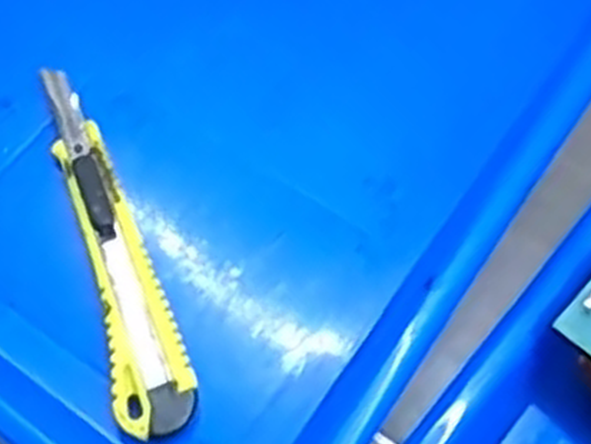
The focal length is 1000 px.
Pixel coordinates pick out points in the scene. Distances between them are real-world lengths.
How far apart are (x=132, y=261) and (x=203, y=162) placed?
5.3cm

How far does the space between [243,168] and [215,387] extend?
0.288 ft

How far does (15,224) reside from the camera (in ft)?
1.084

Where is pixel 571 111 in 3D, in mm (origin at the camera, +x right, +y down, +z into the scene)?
(89, -36, 325)

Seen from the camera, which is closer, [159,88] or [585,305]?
[585,305]

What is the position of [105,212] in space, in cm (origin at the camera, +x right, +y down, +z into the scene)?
(-6.3, -0.3, 32.8)

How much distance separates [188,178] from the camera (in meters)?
0.350

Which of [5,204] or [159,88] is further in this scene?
[159,88]

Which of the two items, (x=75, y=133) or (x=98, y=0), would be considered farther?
(x=98, y=0)

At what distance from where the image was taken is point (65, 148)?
0.340 m

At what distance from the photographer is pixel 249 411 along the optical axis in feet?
1.005

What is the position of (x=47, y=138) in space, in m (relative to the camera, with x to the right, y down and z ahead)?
(-0.086, -0.029, 0.344)

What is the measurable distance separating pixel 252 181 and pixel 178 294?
0.057 m

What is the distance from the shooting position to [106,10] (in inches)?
15.24

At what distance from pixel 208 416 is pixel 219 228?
66 mm

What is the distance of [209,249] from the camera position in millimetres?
331

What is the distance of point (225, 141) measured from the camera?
36.9cm

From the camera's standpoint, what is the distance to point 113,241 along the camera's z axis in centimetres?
32.6

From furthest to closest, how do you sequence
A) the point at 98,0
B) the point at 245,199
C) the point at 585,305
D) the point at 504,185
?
the point at 98,0, the point at 245,199, the point at 504,185, the point at 585,305

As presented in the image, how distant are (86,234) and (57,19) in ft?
0.340

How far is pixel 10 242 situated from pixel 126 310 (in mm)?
49

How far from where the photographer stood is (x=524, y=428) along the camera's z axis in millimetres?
304

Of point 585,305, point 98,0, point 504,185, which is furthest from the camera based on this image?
point 98,0
